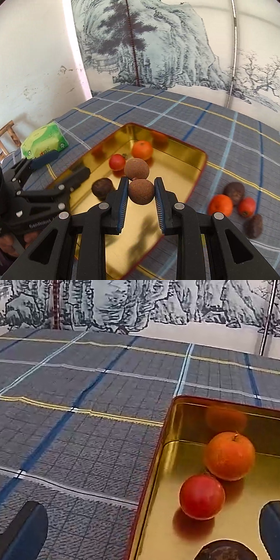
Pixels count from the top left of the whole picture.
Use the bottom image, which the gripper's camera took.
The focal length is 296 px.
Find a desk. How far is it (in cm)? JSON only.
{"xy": [70, 405], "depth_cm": 31.4}
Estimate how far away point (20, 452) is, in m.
0.240
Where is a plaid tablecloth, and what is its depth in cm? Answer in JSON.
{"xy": [70, 443], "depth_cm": 25.8}
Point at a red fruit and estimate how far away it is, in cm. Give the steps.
Location: (202, 497)
Edge pixels: (190, 517), (212, 477)
Size in the image = √((212 − 190)² + (517 − 477)²) = 46 px
Real size ≈ 3.1 cm
Distance = focal length × real size / size in the image = 296 × 3.1 / 46 = 19.9 cm
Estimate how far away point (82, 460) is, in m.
0.242
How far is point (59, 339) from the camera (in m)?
0.512
